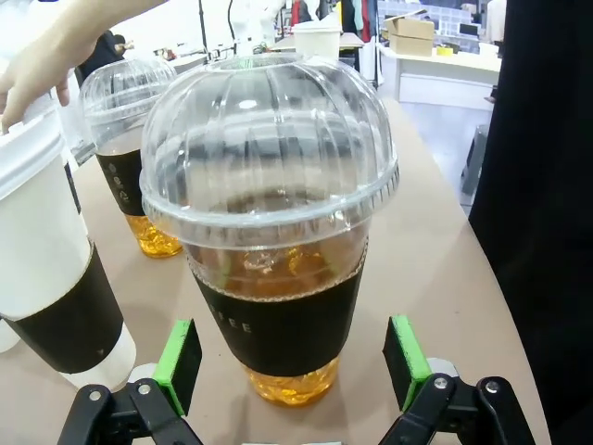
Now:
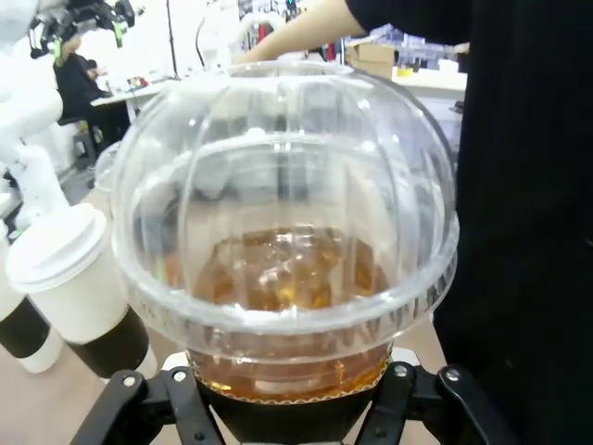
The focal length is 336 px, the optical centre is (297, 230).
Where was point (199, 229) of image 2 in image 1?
moved
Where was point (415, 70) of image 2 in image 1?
[455, 51]
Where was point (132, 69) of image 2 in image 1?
[159, 41]
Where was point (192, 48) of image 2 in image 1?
[223, 20]
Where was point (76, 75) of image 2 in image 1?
[102, 49]
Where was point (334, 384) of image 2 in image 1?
moved
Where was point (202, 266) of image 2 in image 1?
moved
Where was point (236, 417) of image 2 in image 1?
on the gripper
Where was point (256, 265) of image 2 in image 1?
moved
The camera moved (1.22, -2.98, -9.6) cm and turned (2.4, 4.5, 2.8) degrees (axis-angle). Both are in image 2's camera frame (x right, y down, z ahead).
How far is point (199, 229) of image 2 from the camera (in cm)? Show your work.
Match in image 1: it moved, so can't triangulate
Estimated depth ≈ 7.7 cm
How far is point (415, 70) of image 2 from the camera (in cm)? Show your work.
Match in image 1: (455, 51)
Lens distortion: too large to triangulate
Estimated depth ≈ 176.0 cm
